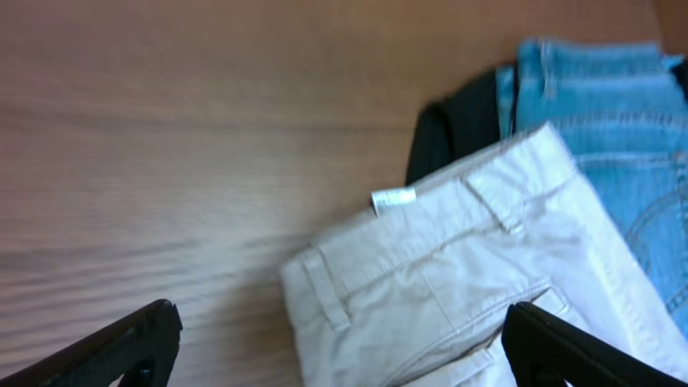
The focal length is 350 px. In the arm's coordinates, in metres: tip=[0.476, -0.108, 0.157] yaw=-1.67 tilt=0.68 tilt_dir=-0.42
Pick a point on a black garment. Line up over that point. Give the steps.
Black garment: at (457, 125)
Spot straight below the gripper: (289, 289)
Offset right in the picture ≈ 0.137 m
Offset up in the picture ≈ 0.131 m
Picture right, in the arm's axes = (cos(yaw), sin(yaw)) = (cos(-1.67), sin(-1.67)) = (-0.099, -0.995)
Picture up, in the arm's axes = (-sin(yaw), cos(yaw)) = (0.995, -0.099)
Move = offset right × picture right + offset up × picture up = 0.137 × (-0.099, -0.995) + 0.131 × (0.995, -0.099) = (0.117, -0.149) m
New position = tip + move = (0.476, -0.108) + (0.117, -0.149) = (0.593, -0.257) m
Distance to move = √(0.117² + (-0.149)²) = 0.189 m
Lined up before the move (within 0.02 m)? 0.189 ≥ 0.02, so no
